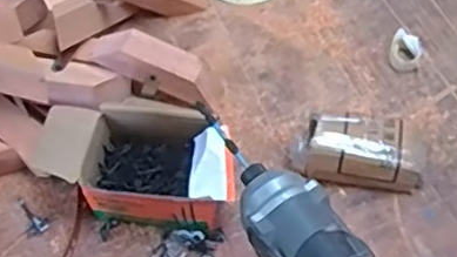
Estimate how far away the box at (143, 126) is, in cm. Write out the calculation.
Opposite edges: (29, 149), (234, 179)
Real span ≈ 22.2 cm
Span in the image = √((234 − 29)² + (179 − 149)²) = 207 px
Focal length ≈ 680 px
Depth = focal length × real span ÷ span in the image = 680 × 22.2 ÷ 207 = 72.9 cm
